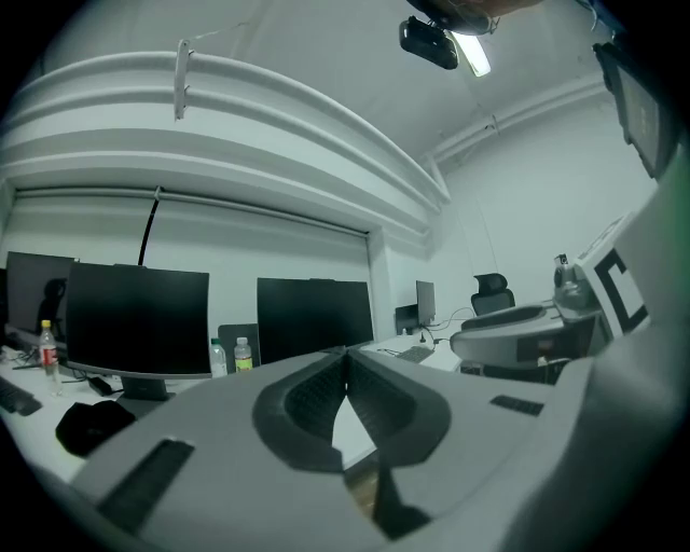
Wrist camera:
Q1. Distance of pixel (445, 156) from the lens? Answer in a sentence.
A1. It's about 1774 millimetres away.

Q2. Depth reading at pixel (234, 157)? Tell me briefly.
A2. Depth: 774 millimetres.

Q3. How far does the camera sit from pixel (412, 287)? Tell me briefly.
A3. Maybe 1694 millimetres.

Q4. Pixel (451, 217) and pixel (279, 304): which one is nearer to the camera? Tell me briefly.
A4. Going with pixel (279, 304).

